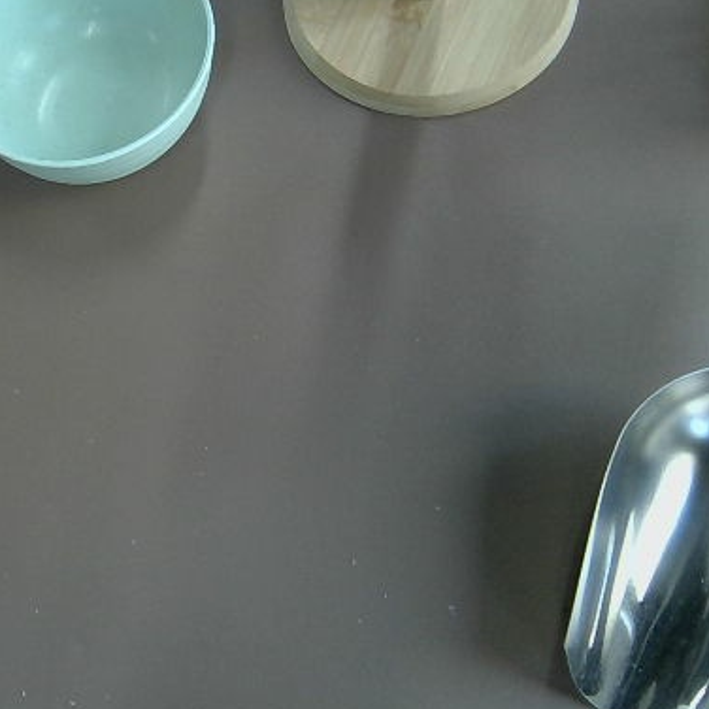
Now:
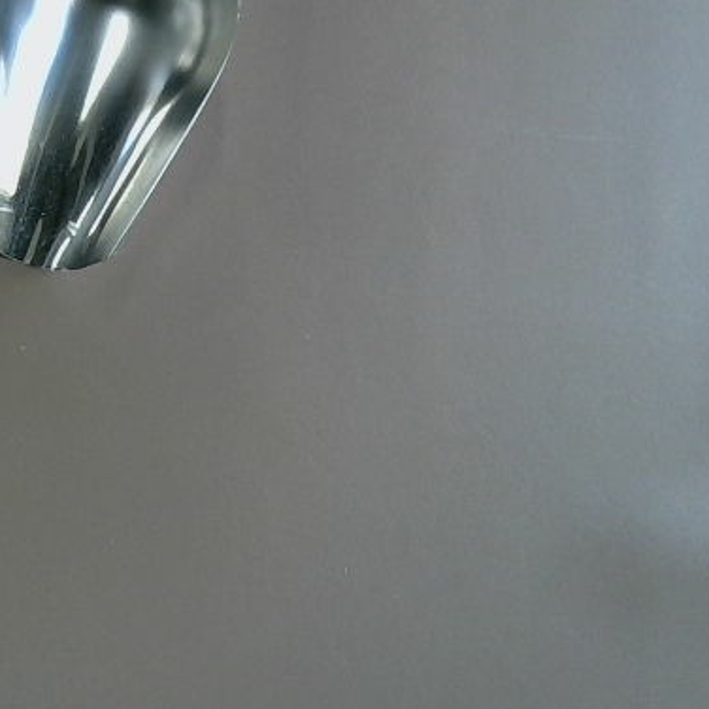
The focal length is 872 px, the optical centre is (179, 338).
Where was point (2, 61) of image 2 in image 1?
[631, 521]
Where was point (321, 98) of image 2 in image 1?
out of view
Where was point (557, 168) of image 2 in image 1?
out of view
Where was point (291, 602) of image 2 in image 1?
out of view
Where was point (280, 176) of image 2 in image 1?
out of view
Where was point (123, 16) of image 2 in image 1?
out of view
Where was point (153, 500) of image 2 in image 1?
out of view
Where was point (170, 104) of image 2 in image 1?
out of view
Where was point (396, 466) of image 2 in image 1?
out of view
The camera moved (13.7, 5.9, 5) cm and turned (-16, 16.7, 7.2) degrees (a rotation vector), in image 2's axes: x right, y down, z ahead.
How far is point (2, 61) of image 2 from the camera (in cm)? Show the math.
Same point in image 1: (631, 521)
Lens distortion: small
With the camera's turn undone = (631, 521) rotated by (16, -16.7, -7.2) degrees = (343, 231)
Disparity in x = 343 - 2 = 341 px
Pixels from centre = 343 - 179 = 164 px
Depth = (focal length * move right - pixels from centre * move ahead) / disparity = (872 * 13.7 - 164 * 5) / 341 = (11946.4 - 820) / 341 = 11126.4 / 341 = 32.6 cm
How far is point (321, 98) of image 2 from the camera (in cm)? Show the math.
Same point in image 1: out of view, so can't triangulate
Depth ~ 36.7 cm
